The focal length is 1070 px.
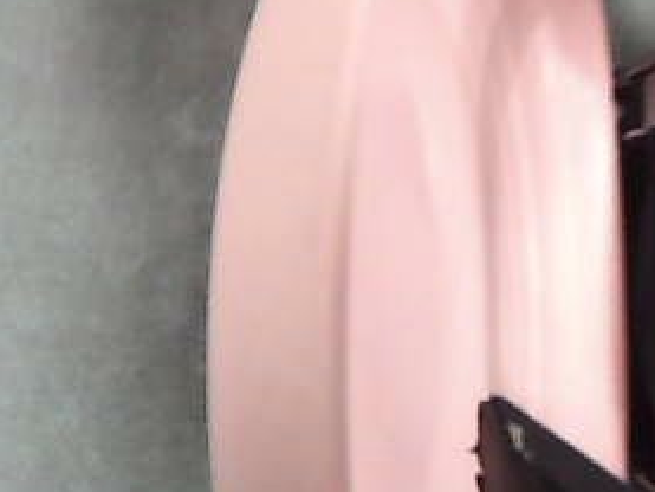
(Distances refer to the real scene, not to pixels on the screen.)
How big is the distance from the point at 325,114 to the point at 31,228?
7.04 inches

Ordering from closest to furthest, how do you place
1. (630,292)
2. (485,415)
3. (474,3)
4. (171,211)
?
1. (485,415)
2. (474,3)
3. (630,292)
4. (171,211)

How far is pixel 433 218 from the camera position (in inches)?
9.73

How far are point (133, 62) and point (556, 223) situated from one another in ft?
0.400

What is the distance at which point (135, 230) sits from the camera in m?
0.296

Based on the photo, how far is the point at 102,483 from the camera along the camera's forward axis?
0.296m

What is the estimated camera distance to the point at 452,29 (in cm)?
24.3

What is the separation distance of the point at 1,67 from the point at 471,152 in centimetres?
13.4

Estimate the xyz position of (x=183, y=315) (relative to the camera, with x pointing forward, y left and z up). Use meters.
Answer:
(0.297, 0.040, -0.019)

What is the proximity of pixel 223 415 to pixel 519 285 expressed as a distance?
145 millimetres

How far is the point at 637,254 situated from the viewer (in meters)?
0.276

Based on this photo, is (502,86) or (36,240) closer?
(502,86)

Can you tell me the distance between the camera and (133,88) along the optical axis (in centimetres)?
29.6

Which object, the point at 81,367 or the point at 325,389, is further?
the point at 81,367

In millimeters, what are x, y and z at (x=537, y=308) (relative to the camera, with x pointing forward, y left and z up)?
(271, -51, -15)

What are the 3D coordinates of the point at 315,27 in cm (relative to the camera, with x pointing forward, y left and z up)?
(14.5, 0.2, 3.0)

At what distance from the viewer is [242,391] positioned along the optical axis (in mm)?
136

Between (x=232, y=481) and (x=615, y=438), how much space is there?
0.530 ft

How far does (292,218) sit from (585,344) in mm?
157

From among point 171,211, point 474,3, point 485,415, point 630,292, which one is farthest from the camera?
point 171,211

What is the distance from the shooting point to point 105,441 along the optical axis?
11.64 inches

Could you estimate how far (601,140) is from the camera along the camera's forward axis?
27.2cm

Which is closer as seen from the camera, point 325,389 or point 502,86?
point 325,389
